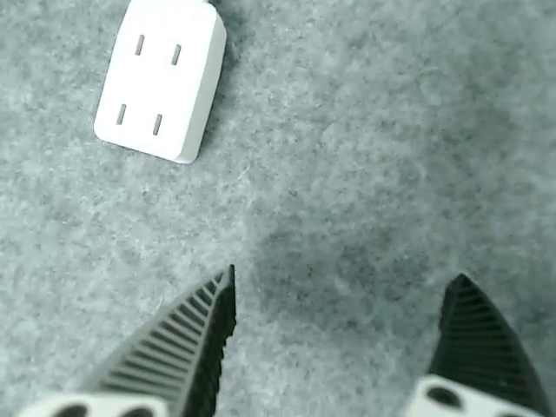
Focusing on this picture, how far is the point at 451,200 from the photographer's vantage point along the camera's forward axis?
143mm

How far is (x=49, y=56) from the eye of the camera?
15.8 cm

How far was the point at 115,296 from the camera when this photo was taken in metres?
0.170

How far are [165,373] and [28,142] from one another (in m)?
0.128

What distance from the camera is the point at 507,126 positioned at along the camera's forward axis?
0.139 meters

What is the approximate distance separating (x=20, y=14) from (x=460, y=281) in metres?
0.187

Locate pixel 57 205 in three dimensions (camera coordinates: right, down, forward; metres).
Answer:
(-0.089, -0.001, 0.167)

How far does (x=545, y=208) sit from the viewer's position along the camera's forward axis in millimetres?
140

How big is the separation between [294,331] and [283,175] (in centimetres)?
6.1

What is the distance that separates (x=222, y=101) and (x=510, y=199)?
4.36 inches

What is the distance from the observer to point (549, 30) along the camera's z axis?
13.3cm

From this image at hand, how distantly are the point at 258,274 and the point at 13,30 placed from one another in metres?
0.138

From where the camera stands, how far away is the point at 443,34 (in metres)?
0.138

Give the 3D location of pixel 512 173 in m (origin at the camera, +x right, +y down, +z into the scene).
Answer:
(0.086, -0.012, 0.140)

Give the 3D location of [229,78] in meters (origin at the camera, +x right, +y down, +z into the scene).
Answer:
(-0.015, -0.048, 0.149)

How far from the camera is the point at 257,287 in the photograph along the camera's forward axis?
0.155 metres

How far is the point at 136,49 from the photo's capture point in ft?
0.460

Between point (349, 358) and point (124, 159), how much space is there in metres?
0.120
